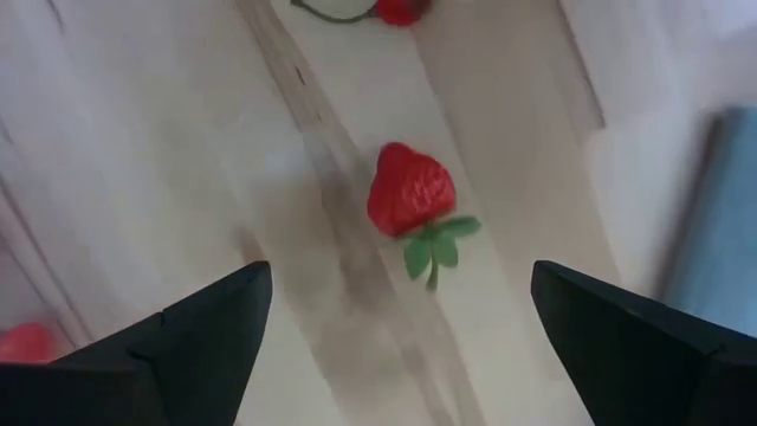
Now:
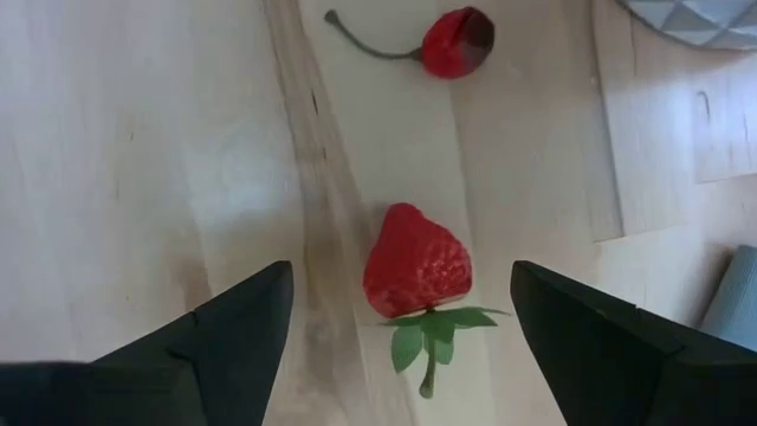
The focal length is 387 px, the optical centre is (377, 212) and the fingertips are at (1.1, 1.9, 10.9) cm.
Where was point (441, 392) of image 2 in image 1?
[460, 289]
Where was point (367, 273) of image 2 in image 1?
[369, 206]
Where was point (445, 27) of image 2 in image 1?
out of view
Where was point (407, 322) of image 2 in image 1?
[407, 234]
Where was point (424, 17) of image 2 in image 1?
out of view
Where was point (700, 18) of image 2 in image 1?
out of view
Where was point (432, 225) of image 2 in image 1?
[413, 153]
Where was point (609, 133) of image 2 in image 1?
[574, 36]
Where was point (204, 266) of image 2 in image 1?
[248, 230]
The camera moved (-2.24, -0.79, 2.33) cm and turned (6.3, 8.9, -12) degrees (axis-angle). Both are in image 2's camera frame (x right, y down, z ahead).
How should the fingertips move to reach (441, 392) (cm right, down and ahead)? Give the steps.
Same point in image 1: (460, 289)
Lens distortion: small
Without the rotation = (460, 289) rotated by (-6.3, -8.9, 12) degrees = (378, 342)
Disparity in x = 378 − 441 = -63 px
Pixels from centre = 378 − 377 = 1 px
Depth = (focal length × move right − pixels from centre × move ahead) ÷ disparity = (387 × (-2.24) − 1 × 2.33) ÷ (-63) = (-866.88 − 2.33) ÷ (-63) = -869.21 ÷ (-63) = 13.8 cm
Right of the camera = (x − centre x) × depth ÷ focal length = (441 − 377) × 13.8 ÷ 387 = 2.3 cm
Down from the camera = (y − centre y) × depth ÷ focal length = (392 − 212) × 13.8 ÷ 387 = 6.4 cm
From the fingertips = (right, down, depth) − fingertips = (2.3, 6.4, 13.8) − (1.1, 1.9, 10.9) = (1.2, 4.5, 2.9) cm
Between the fingers? no
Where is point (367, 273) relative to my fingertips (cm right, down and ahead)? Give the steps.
Same point in image 1: (369, 206)
Lens distortion: small
Without the rotation = (369, 206) rotated by (-6.3, -8.9, 12) degrees = (305, 241)
Disparity in x = 305 − 367 = -62 px
Pixels from centre = 305 − 377 = -72 px
Depth = (focal length × move right − pixels from centre × move ahead) ÷ disparity = (387 × (-2.24) − (-72) × 2.33) ÷ (-62) = (-866.88 − (-167.76)) ÷ (-62) = -699.12 ÷ (-62) = 11.3 cm
Right of the camera = (x − centre x) × depth ÷ focal length = (367 − 377) × 11.3 ÷ 387 = -0.3 cm
Down from the camera = (y − centre y) × depth ÷ focal length = (273 − 212) × 11.3 ÷ 387 = 1.8 cm
From the fingertips = (right, down, depth) − fingertips = (-0.3, 1.8, 11.3) − (1.1, 1.9, 10.9) = (-1.4, -0.1, 0.4) cm
Between the fingers? yes
